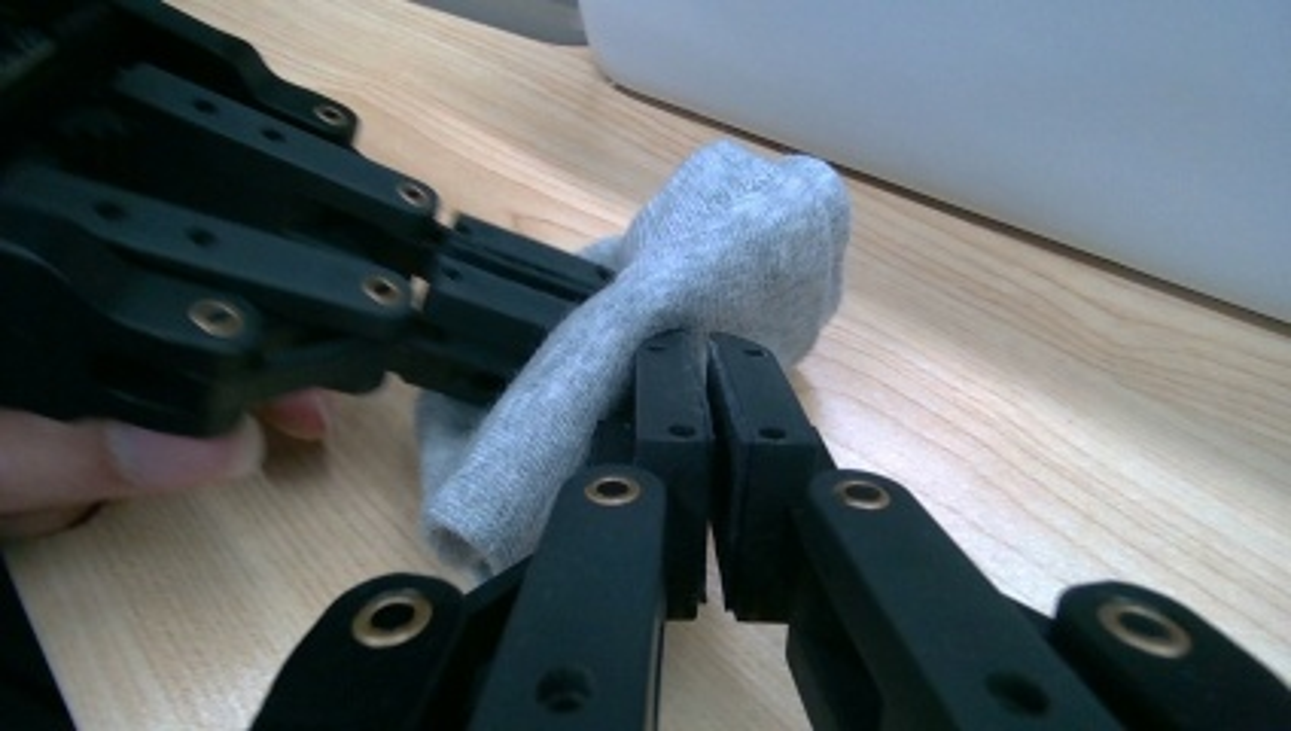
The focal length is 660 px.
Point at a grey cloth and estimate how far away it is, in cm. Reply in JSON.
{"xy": [723, 257], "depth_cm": 9.5}
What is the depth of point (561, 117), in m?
0.222
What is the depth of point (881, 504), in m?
0.067
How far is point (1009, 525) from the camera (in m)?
0.123
